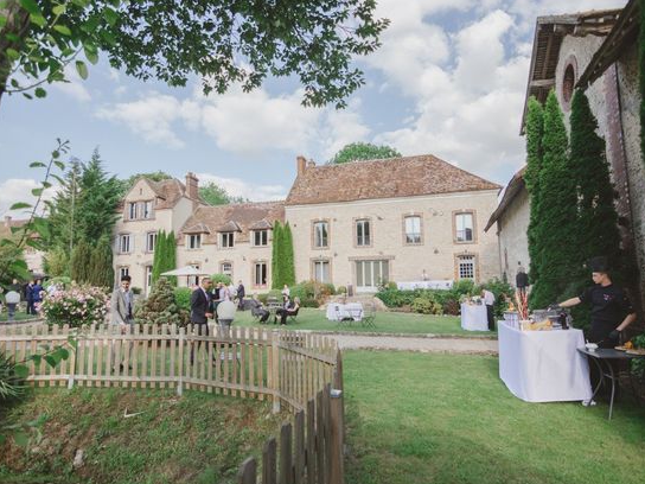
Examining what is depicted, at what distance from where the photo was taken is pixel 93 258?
28635 mm

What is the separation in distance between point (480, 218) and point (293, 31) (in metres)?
25.0

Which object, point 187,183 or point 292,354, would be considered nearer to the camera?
point 292,354

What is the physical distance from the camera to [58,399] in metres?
7.09

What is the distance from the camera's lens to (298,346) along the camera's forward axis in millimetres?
6000

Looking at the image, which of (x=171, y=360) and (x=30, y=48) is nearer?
(x=30, y=48)

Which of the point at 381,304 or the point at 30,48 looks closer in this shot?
the point at 30,48

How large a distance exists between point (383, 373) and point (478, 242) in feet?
70.6

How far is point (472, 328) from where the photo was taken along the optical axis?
1431cm

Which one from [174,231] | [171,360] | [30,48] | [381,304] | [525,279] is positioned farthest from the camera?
[174,231]

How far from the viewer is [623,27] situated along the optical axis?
6495 millimetres

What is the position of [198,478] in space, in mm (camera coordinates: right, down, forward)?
(-1538, 2932, 5141)

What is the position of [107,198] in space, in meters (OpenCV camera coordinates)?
(-18.94, -3.80, 36.28)

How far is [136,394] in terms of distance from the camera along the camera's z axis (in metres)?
7.14

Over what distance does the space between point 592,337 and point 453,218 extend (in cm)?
2253

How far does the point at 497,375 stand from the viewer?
25.5ft

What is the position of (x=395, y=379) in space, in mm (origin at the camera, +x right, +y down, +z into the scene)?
(1262, 2391, 7438)

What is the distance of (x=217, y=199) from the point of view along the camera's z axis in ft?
209

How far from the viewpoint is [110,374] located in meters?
7.39

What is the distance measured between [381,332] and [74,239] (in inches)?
1227

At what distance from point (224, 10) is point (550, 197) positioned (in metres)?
6.99

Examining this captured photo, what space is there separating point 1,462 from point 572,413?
7949 mm

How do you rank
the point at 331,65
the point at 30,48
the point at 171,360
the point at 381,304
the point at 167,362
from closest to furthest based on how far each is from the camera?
the point at 30,48, the point at 331,65, the point at 171,360, the point at 167,362, the point at 381,304
